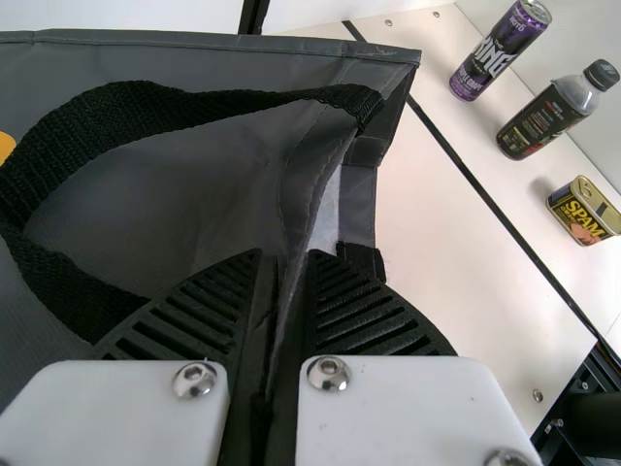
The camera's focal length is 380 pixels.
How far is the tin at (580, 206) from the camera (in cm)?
52.2
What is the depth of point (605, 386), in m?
0.480
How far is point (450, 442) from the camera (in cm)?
6.0
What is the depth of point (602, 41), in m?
0.607
